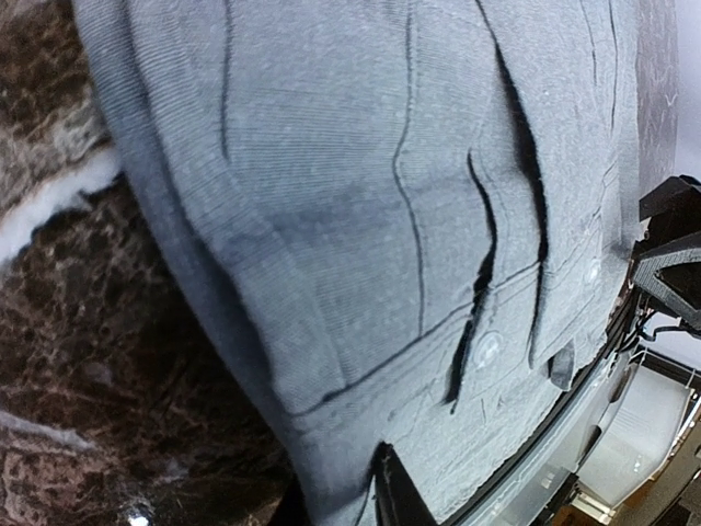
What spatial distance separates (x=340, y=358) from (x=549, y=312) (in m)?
0.09

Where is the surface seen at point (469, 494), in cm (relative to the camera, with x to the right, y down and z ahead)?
(7.2, 12.9, 17.6)

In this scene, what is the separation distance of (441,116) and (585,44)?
9.0 centimetres

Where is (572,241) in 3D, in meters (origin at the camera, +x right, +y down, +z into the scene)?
(0.083, -0.008, 0.118)

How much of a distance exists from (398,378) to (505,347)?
0.05 metres

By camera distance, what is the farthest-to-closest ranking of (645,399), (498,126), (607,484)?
1. (607,484)
2. (645,399)
3. (498,126)

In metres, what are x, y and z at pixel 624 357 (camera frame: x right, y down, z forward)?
(0.502, 0.165, 0.519)

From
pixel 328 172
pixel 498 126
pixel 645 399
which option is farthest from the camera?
pixel 645 399

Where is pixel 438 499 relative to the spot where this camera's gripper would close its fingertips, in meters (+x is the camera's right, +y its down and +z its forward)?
(0.042, 0.054, 0.053)

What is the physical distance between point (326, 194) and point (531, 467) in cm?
32.1

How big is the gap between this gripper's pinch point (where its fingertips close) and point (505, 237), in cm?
7.4

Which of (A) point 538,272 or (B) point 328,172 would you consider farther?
(A) point 538,272

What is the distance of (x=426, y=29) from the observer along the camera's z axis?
0.205 feet

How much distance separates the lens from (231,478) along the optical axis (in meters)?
0.08

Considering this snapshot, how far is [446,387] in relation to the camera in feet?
0.34

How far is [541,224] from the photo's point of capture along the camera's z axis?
104 millimetres

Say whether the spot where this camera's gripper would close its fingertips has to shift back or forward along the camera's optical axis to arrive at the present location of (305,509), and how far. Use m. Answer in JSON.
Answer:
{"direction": "back", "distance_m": 0.030}

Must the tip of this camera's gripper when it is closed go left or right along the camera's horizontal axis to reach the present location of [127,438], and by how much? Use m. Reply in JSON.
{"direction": "left", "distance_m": 0.044}

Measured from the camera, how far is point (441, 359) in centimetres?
9.3

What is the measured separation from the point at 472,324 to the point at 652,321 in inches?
22.31

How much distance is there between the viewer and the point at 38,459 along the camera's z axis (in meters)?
0.05

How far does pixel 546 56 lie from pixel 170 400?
0.417 feet

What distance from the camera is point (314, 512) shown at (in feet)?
0.20

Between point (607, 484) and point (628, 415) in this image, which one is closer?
point (628, 415)

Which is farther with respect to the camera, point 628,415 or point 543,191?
point 628,415

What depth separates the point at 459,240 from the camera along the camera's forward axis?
8.2cm

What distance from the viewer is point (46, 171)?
0.04 metres
